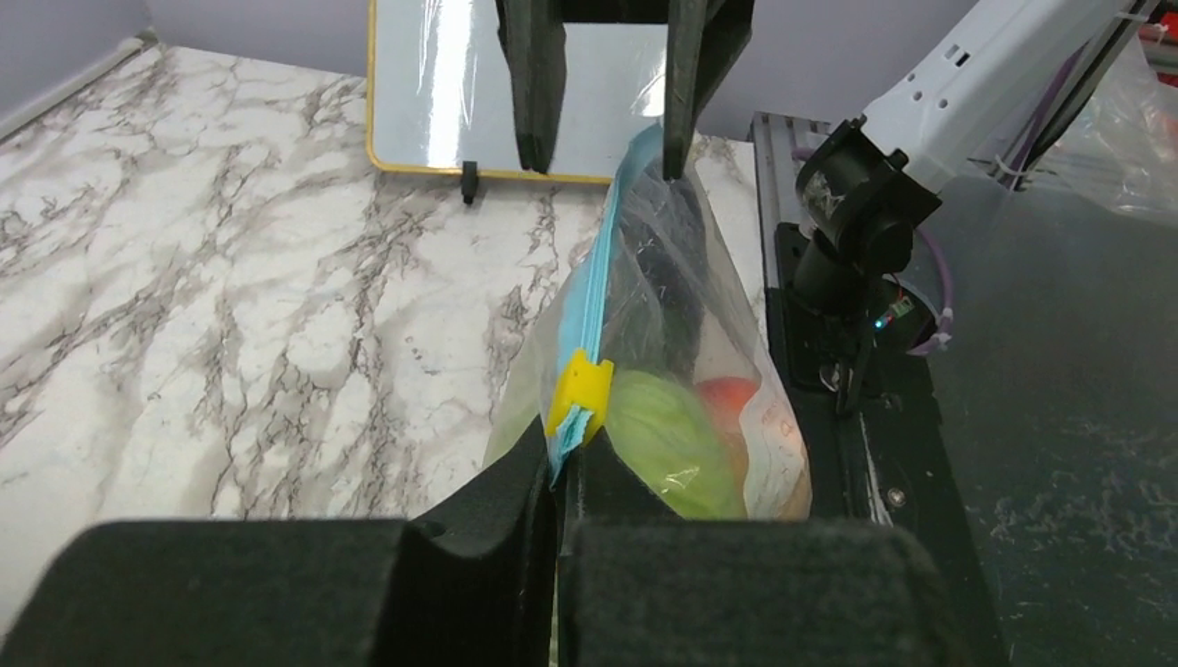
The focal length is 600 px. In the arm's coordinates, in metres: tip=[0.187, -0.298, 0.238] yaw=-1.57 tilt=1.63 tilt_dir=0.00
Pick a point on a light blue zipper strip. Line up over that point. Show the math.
Light blue zipper strip: pixel (586, 339)
Where the gripper would land: (565, 415)
Gap right in the image: about 0.003 m
Gap up in the image: about -0.003 m
Image right, in the arm's axes = (cos(yaw), sin(yaw)) = (cos(-1.57), sin(-1.57)) = (0.001, -1.000)
Image up, in the arm's axes = (-sin(yaw), cos(yaw)) = (1.000, 0.001)
Move = gap right * image right + gap up * image up = 0.003 * (0.001, -1.000) + (-0.003) * (1.000, 0.001) = (-0.003, -0.003) m
Goal = tip + move = (0.187, -0.298) + (-0.003, -0.003) = (0.184, -0.301) m
Length of the move = sqrt((-0.003)^2 + (-0.003)^2) = 0.004 m
Lined up before moving (within 0.02 m)? 0.004 < 0.02, so yes
